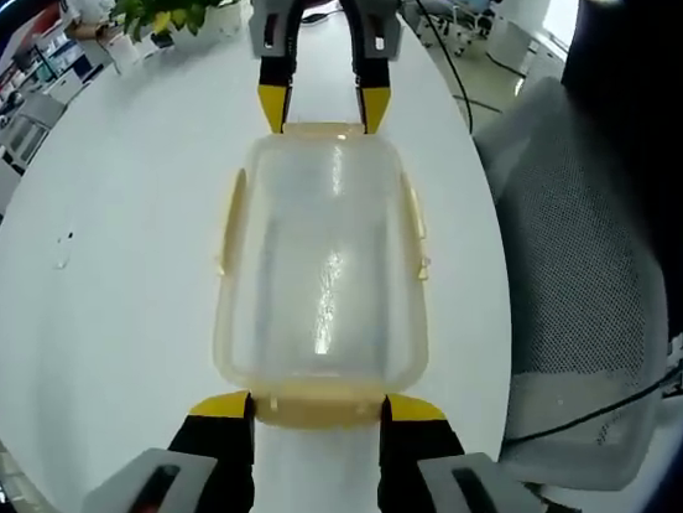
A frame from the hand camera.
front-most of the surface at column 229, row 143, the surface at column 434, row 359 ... the surface at column 434, row 359
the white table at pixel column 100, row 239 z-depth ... 237 millimeters
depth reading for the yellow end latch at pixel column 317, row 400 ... 101 millimeters
